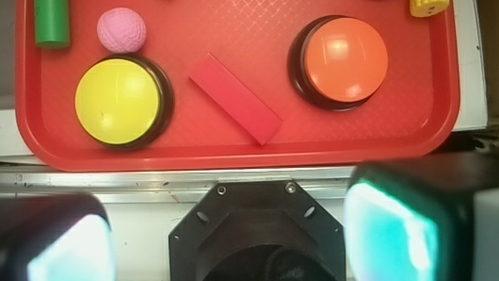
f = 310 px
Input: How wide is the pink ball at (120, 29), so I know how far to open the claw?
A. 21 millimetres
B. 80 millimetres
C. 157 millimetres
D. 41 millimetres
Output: D.
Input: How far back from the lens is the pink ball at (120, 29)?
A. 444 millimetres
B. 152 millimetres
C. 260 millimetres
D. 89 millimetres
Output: C.
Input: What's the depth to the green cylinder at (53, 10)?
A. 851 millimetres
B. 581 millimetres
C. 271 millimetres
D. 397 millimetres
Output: C.
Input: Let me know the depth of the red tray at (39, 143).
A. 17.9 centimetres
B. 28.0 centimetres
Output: B.
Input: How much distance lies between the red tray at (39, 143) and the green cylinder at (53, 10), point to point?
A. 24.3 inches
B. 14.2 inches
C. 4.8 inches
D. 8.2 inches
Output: C.
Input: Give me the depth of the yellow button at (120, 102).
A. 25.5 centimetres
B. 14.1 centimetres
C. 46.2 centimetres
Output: A.
